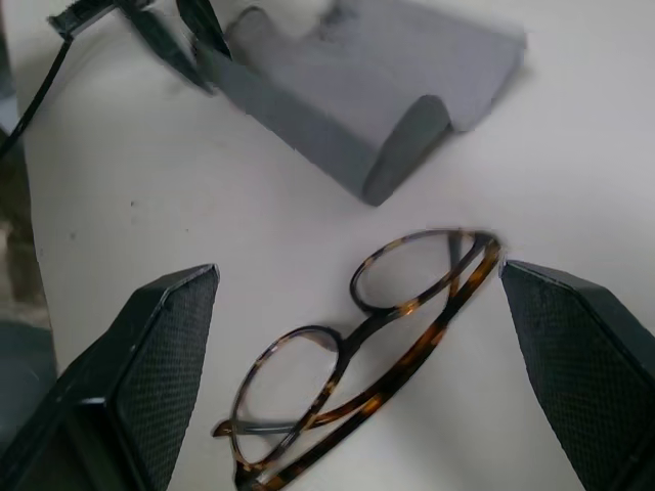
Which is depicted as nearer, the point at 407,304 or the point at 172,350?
the point at 172,350

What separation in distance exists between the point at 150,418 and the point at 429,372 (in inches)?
4.12

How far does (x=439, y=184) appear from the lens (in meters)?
0.184

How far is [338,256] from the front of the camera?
0.582 feet

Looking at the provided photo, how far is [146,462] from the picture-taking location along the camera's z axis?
0.203 ft

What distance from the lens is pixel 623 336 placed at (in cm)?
6.2

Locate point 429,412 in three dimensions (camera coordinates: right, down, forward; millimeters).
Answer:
(36, 57, 136)

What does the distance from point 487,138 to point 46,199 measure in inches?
10.02

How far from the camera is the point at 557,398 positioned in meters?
0.078

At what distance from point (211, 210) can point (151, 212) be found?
0.036 meters

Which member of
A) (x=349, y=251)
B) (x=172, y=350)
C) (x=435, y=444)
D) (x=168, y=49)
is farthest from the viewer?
(x=168, y=49)

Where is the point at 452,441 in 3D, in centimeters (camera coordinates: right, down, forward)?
(4.1, 6.3, 12.9)

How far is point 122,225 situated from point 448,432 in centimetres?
18.8

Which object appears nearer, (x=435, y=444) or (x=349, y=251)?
(x=435, y=444)

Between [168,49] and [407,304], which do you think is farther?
[168,49]

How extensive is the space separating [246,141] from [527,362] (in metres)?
0.186

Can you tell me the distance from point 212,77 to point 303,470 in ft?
0.696

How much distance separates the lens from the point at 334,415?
0.145m

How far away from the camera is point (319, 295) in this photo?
17.0 cm

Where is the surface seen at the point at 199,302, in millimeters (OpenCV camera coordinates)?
(-27, 12, 86)

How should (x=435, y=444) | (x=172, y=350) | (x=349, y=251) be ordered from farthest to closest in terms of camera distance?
(x=349, y=251) → (x=435, y=444) → (x=172, y=350)

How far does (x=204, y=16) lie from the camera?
0.236 meters

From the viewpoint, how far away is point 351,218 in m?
0.186
